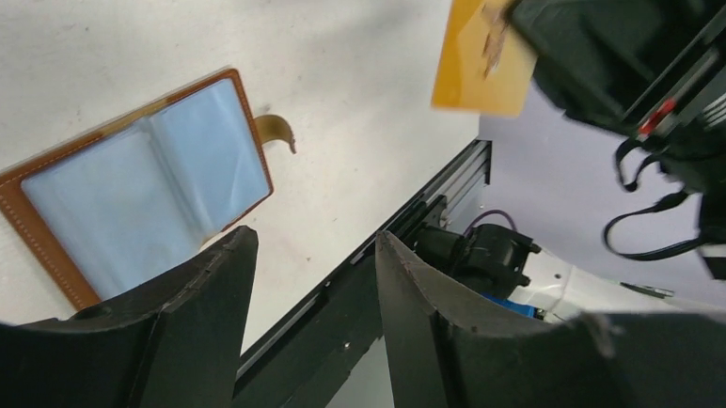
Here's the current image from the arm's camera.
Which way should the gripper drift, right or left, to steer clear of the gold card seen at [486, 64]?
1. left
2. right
1. left

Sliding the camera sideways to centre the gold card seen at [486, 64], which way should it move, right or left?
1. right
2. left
1. right

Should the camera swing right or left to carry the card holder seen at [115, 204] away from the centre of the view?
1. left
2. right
2. right

